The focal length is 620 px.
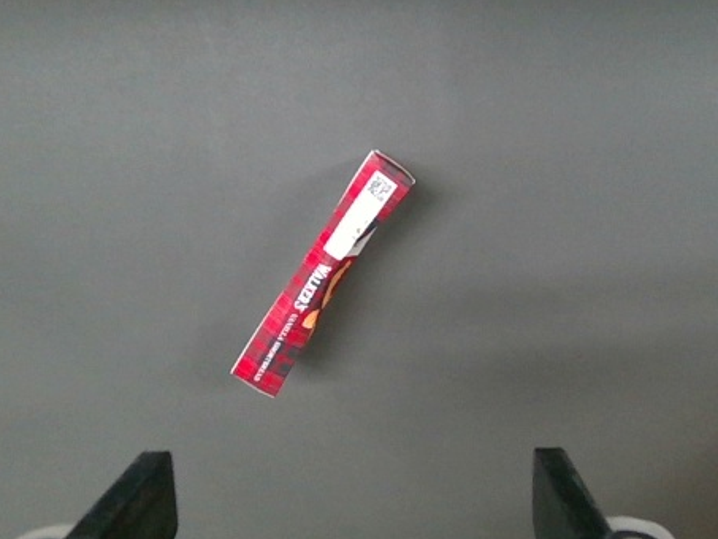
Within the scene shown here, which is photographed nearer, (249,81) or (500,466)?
(249,81)

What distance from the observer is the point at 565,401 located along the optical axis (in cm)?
58.4

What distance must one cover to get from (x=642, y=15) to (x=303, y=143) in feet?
1.031

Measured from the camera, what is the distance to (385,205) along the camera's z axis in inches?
18.79

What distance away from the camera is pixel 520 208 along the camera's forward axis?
54.7 centimetres

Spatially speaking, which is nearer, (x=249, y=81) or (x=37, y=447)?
(x=249, y=81)

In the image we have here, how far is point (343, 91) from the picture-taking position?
53.6cm

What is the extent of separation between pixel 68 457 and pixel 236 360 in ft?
0.727

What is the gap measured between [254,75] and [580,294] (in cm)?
35.5

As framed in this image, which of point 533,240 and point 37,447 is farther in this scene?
point 37,447

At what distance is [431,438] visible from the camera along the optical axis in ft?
1.961

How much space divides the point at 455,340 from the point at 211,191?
262 mm

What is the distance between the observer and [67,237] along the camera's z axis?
0.575 meters

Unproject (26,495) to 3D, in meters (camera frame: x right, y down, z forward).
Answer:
(-0.328, 0.223, 0.630)

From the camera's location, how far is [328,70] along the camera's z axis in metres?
0.534

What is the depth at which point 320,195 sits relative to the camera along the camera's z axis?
1.818ft

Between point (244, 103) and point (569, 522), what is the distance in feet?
1.623

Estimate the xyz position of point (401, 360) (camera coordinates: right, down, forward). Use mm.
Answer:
(41, 86, 583)

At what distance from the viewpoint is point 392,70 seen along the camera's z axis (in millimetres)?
531

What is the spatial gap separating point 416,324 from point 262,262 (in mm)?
153

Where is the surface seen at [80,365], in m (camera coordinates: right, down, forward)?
(-0.263, 0.090, 0.599)
